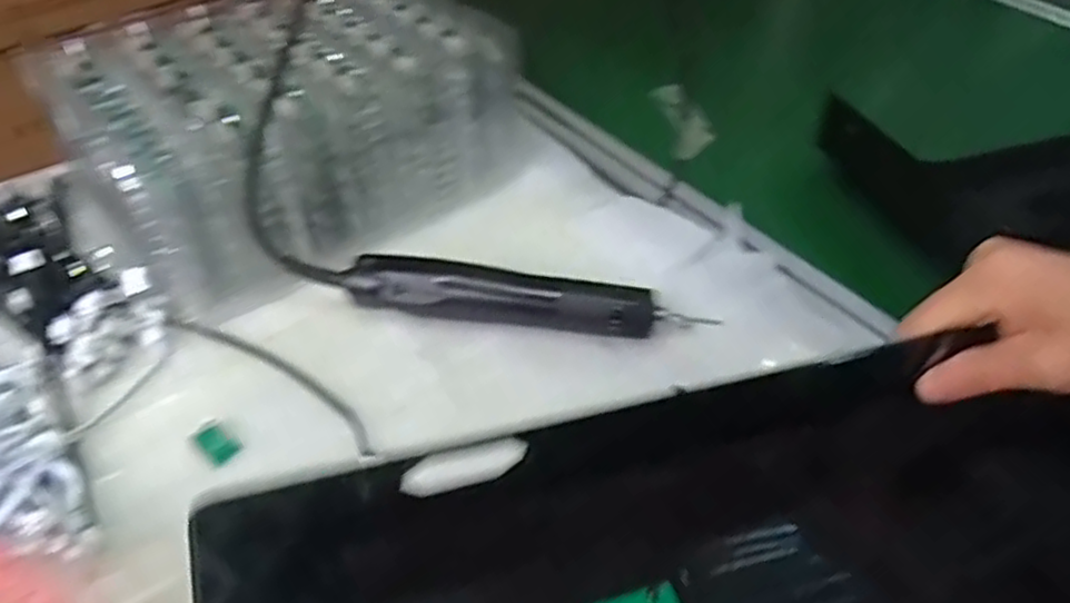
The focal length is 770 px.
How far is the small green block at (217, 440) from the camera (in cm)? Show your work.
Edge pixels: (201, 425), (231, 459)
Physical span parallel to the image plane ≈ 2.5 cm
Apparent span = √((231 - 201)² + (459 - 425)²) = 45 px
Depth = focal length × physical span / apparent span = 770 × 2.5 / 45 = 42.8 cm
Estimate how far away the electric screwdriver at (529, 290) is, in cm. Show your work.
Edge pixels: (343, 278), (720, 321)
Physical span parallel to the image plane ≈ 24.4 cm
Apparent span = √((720 - 343)² + (321 - 278)²) = 379 px
Depth = focal length × physical span / apparent span = 770 × 24.4 / 379 = 49.6 cm
